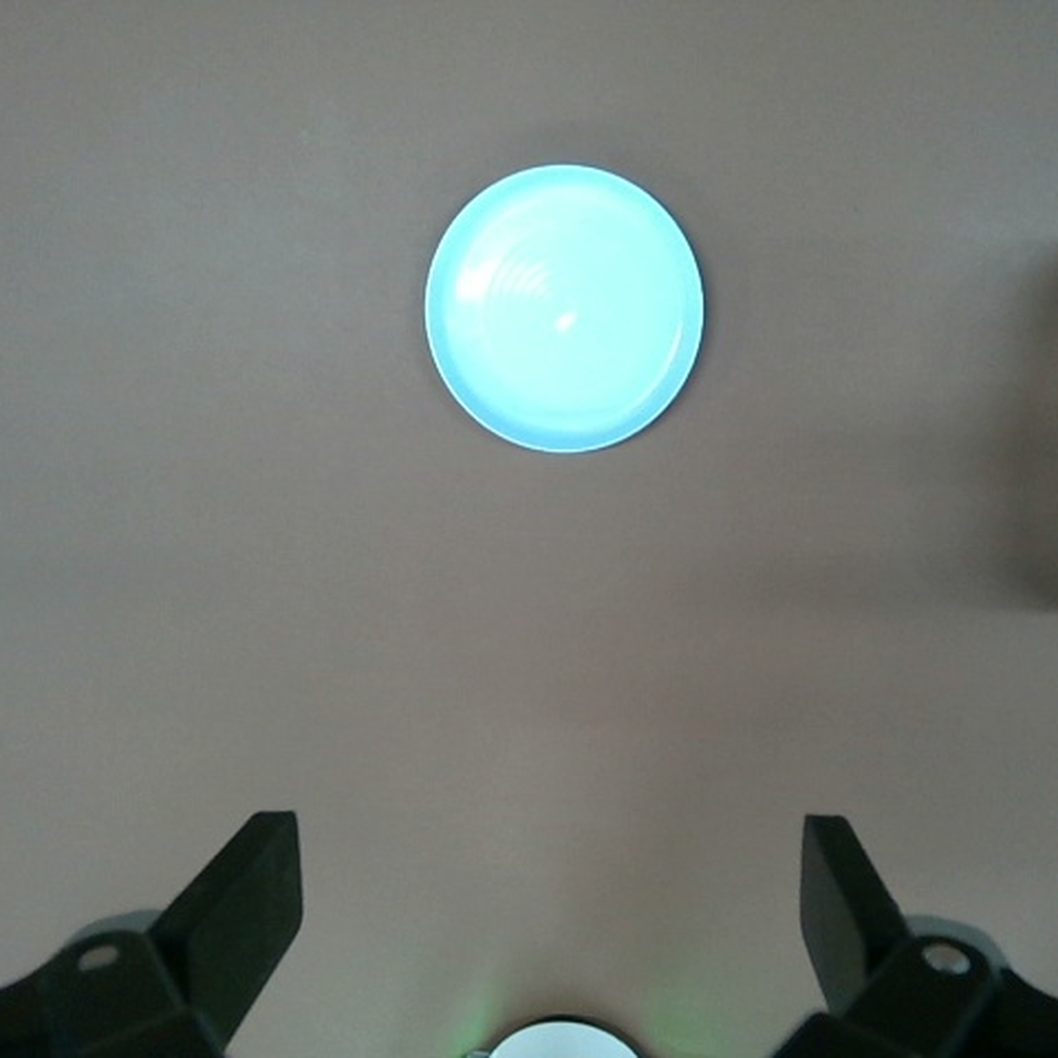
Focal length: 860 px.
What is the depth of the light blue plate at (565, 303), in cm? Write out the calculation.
Physical size ≈ 18.4 cm
Opposite edges: (564, 166), (564, 450)
Size in pixels = 450 - 166 = 284 px
Distance = focal length × physical size / size in pixels = 860 × 18.4 / 284 = 55.7 cm
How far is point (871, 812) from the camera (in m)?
0.657
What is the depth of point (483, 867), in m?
0.684
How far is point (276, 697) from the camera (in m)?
0.659
